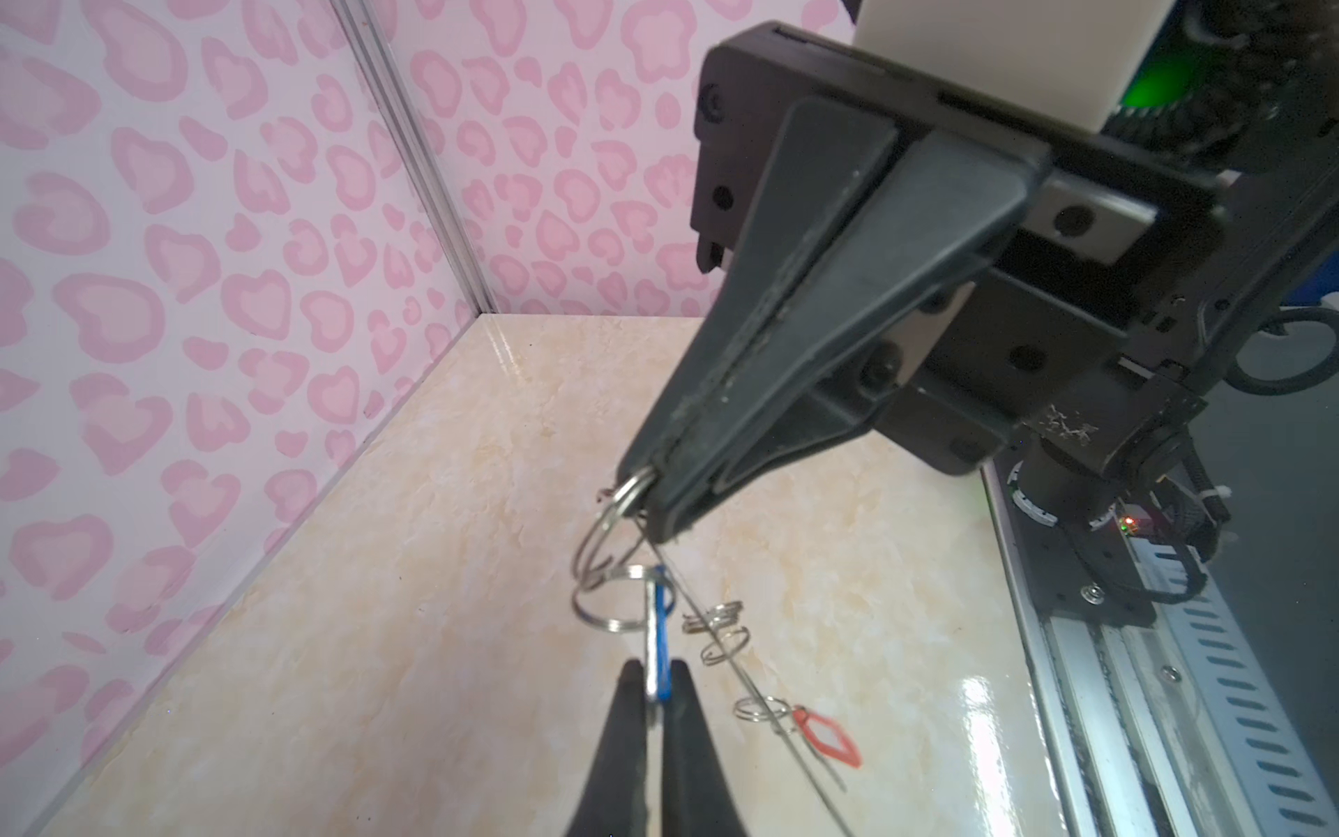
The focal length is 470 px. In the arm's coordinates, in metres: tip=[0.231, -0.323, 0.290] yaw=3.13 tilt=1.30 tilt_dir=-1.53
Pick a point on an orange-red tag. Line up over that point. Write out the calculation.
Orange-red tag: at (825, 734)
Spot straight below the gripper: below the picture
Error right in the picture ≈ 0.074 m
Error up in the picture ≈ 0.065 m
Picture right, in the arm's axes = (cos(yaw), sin(yaw)) = (cos(3.13), sin(3.13)) = (-1.000, 0.012)
Picture up, in the arm's axes = (-sin(yaw), cos(yaw)) = (-0.012, -1.000)
Move = error right · picture right + error up · picture up = 0.074 · (-1.000, 0.012) + 0.065 · (-0.012, -1.000) = (-0.075, -0.064) m
New position = tip + move = (0.231, -0.323) + (-0.075, -0.064) = (0.156, -0.387) m
Distance to move = √((-0.075)² + (-0.064)²) = 0.099 m
Already lined up (within 0.02 m)? 0.099 ≥ 0.02, so no
